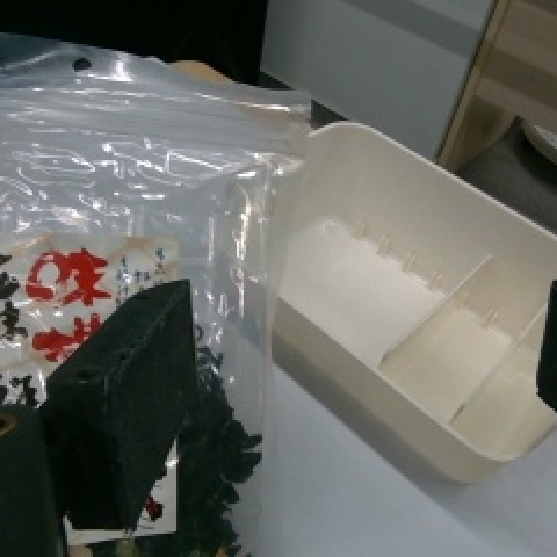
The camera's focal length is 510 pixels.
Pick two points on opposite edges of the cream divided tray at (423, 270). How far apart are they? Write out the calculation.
Actual size ≈ 16.0 cm
Opposite edges: (358, 404), (487, 198)
Size in the image = √((487 − 358)² + (404 − 198)²) = 243 px
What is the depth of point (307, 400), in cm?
30.9
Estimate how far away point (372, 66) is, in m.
1.509
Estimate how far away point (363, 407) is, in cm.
31.3
